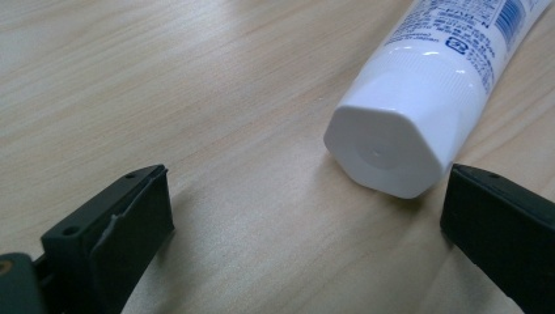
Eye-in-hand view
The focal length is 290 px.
Tell me the distance between the camera and the white cap at 385,148. Roughly is fine. roughly 8cm
Is the white tube at 424,98 nearer to the camera than the spot at 427,195, or the other way round? the white tube at 424,98
How much distance separates the camera from the spot at 316,186? Roughly is fine. roughly 11cm
Could you estimate how far the spot at 251,182 is from the camera? Roughly is fine. roughly 11cm
The white cap at 385,148 from the spot at 251,182, distance? Roughly is fine. roughly 5cm
Check: the spot at 58,85 nearer than 20cm to camera? Answer yes or no. yes
